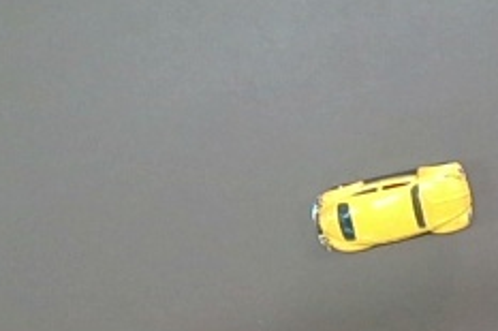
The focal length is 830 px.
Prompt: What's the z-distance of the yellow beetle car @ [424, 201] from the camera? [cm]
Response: Approx. 55 centimetres.

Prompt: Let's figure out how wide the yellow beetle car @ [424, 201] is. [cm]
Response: Approx. 4 centimetres.

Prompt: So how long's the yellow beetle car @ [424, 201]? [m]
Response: Approx. 0.11 metres.

